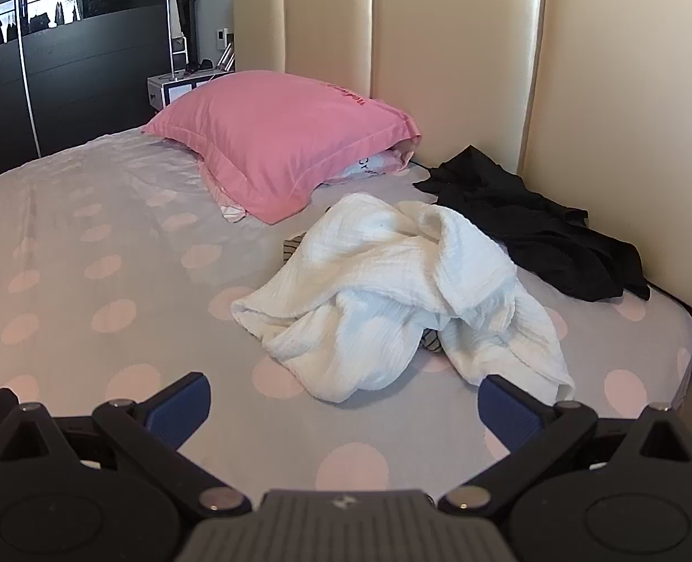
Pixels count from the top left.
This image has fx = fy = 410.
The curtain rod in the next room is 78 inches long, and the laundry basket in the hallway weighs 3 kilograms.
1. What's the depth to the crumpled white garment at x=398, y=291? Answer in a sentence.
The estimated depth of the crumpled white garment at x=398, y=291 from the camera is 0.415 metres.
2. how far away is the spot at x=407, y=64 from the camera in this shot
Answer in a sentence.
The spot at x=407, y=64 appears at a camera distance of 0.839 metres.
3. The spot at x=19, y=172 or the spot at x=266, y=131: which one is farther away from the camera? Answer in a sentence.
Given the spot at x=19, y=172 and the spot at x=266, y=131, the farther one from the lens is the spot at x=19, y=172.
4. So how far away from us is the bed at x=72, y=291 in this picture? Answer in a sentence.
By my estimate, the bed at x=72, y=291 is 0.564 metres from the camera.
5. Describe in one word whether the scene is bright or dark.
Bright
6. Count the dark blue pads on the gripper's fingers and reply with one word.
Two
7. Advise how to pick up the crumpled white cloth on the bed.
Pinch a raised fold near its top and lift slowly so that anything underneath isn't dragged along.
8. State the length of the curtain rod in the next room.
78 inches
